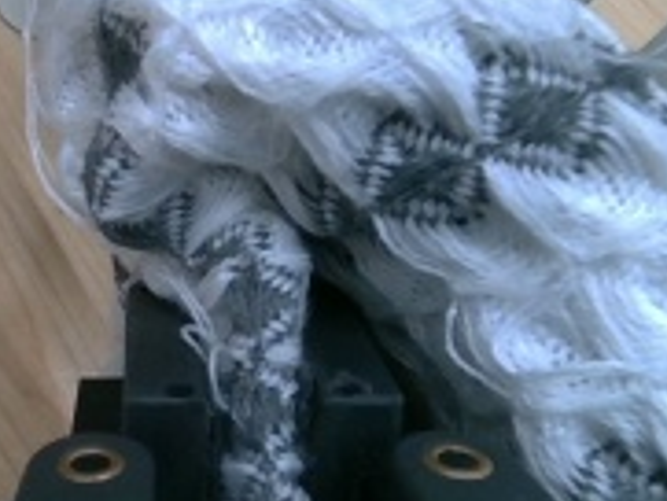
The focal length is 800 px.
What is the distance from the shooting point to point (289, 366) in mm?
81

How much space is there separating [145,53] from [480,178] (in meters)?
0.035

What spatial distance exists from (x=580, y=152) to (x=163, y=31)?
1.66 inches

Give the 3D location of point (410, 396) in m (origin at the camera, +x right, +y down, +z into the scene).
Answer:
(0.008, 0.016, 0.089)

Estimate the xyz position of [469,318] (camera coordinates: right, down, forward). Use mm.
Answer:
(13, 7, 84)

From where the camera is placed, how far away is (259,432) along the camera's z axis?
78mm

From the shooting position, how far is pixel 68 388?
0.429 feet

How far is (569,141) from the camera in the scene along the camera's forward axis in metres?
0.084

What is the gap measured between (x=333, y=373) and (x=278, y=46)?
1.28 inches

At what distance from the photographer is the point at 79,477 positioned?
0.065 metres

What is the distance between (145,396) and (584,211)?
4.5 centimetres

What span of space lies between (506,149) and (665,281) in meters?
0.021

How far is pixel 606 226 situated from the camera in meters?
0.083

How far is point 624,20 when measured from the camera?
0.324m

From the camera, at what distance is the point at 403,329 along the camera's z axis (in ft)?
0.292

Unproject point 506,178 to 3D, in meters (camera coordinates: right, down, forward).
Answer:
(0.016, -0.007, 0.081)

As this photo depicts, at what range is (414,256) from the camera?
8.2cm
